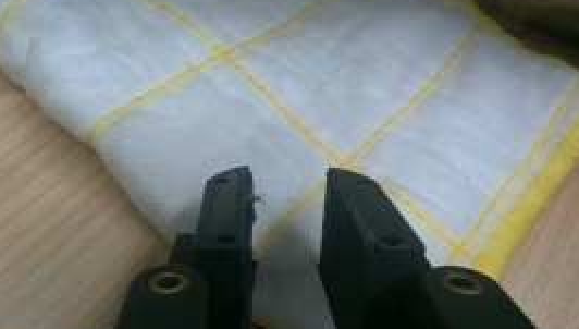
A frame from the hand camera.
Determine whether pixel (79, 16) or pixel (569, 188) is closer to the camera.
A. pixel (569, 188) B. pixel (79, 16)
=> B
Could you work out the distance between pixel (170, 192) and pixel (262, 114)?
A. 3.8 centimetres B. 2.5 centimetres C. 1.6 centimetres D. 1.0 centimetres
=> A
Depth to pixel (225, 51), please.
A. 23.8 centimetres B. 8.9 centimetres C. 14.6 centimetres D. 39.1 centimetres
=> C
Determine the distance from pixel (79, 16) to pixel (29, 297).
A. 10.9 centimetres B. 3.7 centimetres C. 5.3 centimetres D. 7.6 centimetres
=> D
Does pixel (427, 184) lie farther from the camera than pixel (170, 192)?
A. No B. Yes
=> B
